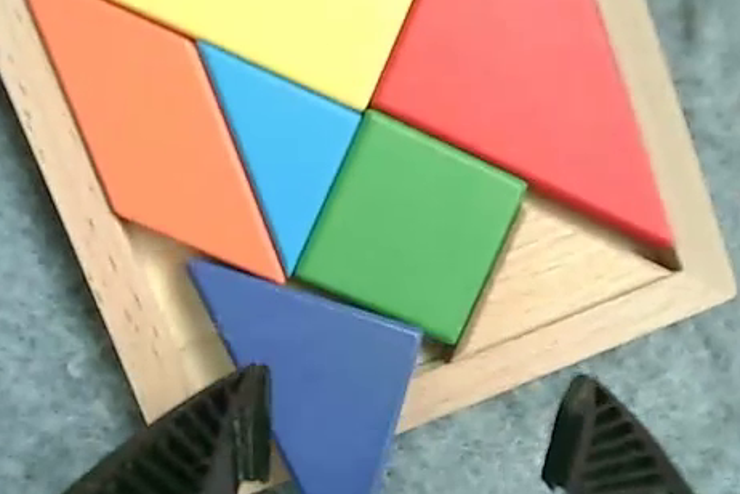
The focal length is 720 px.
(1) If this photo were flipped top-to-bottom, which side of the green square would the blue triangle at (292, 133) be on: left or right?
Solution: Left.
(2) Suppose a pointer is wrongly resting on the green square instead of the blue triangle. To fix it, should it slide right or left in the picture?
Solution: Left.
